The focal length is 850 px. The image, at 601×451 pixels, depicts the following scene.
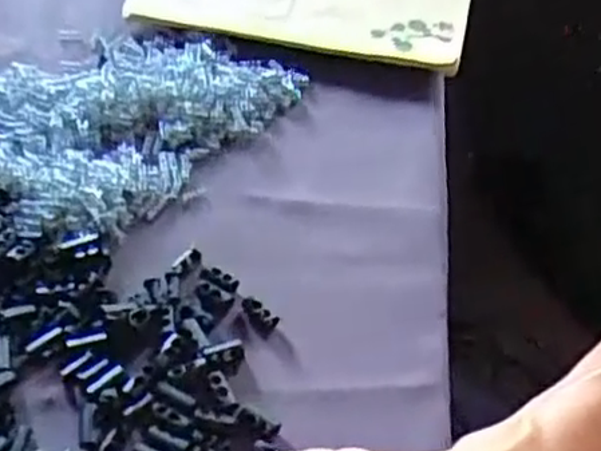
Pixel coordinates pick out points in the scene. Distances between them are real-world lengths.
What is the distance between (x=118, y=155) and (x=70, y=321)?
0.11m

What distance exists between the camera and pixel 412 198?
455 millimetres

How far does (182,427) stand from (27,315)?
3.76 inches

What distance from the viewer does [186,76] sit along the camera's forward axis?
494mm

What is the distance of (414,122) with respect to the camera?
48.5 cm

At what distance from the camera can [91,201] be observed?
43.3 cm

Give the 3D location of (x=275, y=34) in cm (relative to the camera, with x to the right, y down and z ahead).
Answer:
(-1.6, -11.8, 52.9)

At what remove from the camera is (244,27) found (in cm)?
53.0

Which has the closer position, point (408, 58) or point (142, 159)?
point (142, 159)

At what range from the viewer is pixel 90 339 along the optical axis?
385 mm

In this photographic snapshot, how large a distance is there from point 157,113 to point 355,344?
0.18 meters

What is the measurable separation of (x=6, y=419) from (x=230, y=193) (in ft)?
0.53

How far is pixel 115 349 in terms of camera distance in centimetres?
38.3

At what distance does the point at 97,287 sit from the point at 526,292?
60.9 centimetres

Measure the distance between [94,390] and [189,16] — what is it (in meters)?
0.26

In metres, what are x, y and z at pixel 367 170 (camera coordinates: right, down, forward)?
(0.037, -0.030, 0.466)

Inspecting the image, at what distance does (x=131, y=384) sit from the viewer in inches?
14.60

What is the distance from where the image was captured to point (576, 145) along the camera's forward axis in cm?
78.3

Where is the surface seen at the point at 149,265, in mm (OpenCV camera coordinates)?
(-74, 20, 416)
